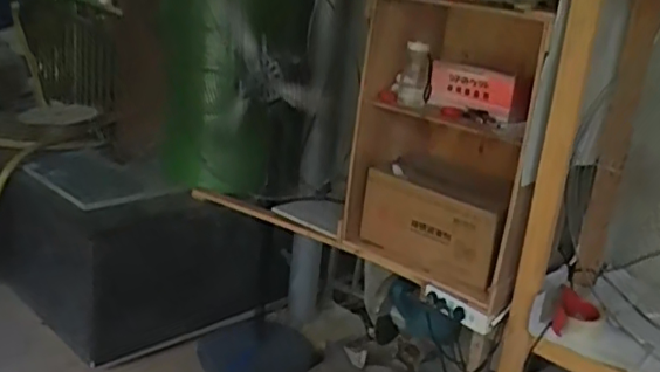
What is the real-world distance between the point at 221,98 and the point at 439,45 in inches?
27.87

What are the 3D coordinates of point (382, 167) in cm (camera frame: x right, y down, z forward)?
(14.8, -5.2, 199.0)

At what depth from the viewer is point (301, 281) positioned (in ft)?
9.58

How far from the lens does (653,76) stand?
1789 mm

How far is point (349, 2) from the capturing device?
2585 mm

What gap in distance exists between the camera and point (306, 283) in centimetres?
295.6

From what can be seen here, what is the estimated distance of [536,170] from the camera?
1631mm

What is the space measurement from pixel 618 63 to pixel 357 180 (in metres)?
0.76

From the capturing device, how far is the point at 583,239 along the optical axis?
1917 millimetres

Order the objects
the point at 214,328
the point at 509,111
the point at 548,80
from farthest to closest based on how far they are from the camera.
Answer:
the point at 214,328 > the point at 509,111 > the point at 548,80

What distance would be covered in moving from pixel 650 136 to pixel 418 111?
23.57 inches

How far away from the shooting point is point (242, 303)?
268.4cm

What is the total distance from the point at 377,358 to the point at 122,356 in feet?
3.09

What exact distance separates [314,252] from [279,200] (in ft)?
1.64

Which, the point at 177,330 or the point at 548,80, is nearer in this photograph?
the point at 548,80

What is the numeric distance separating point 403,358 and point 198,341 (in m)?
0.83

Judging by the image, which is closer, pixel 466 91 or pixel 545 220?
pixel 545 220

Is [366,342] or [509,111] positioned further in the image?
[366,342]

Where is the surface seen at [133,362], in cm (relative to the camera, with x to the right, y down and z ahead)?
(-72.7, 65.3, 260.0)

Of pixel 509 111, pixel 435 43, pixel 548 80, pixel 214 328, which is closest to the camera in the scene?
pixel 548 80

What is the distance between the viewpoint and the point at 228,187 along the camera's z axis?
7.913 ft

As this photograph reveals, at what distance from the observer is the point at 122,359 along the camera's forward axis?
8.531 ft

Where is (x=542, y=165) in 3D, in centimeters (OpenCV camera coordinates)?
(48.7, -4.7, 160.6)
